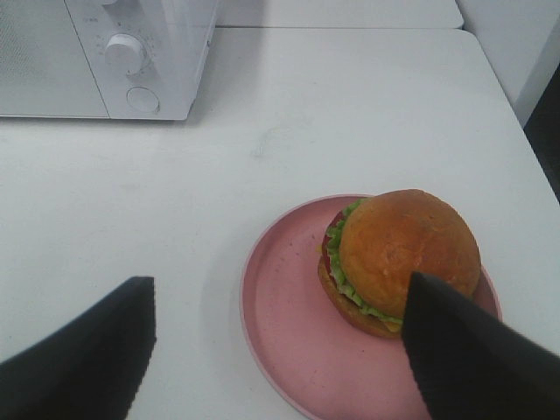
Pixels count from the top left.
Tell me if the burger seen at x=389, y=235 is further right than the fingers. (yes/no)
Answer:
Yes
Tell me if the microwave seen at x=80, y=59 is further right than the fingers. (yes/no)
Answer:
No
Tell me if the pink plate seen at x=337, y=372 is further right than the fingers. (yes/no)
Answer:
Yes
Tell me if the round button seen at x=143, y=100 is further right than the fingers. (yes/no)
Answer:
No
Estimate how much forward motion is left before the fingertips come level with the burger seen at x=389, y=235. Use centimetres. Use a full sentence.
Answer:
For the fingertips to be even with the burger seen at x=389, y=235, the arm must advance 17.2 cm.
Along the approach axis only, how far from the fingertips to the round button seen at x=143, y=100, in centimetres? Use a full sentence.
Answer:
The remaining forward travel before the fingers are even with the round button seen at x=143, y=100 is 40.4 cm.
